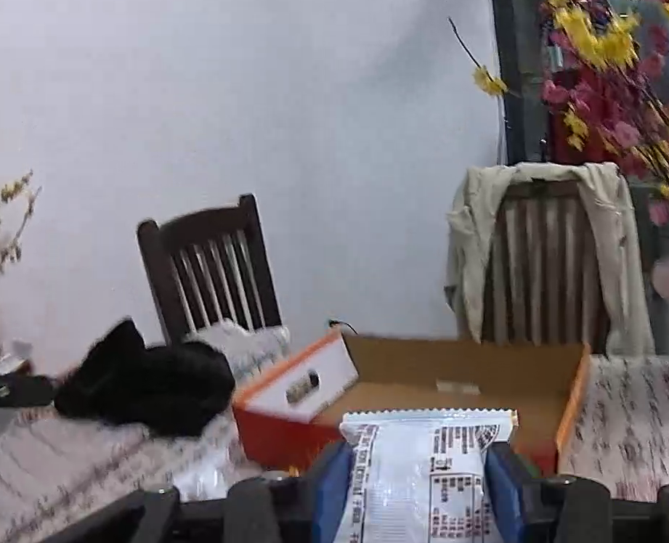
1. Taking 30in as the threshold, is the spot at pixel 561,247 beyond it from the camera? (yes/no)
yes
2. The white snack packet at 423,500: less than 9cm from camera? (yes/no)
no
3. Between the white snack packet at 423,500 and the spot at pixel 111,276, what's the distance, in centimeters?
104.1cm
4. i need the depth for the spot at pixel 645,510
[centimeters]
7.7cm
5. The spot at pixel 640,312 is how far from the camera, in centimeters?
125.6cm
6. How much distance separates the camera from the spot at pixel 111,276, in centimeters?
104.1cm
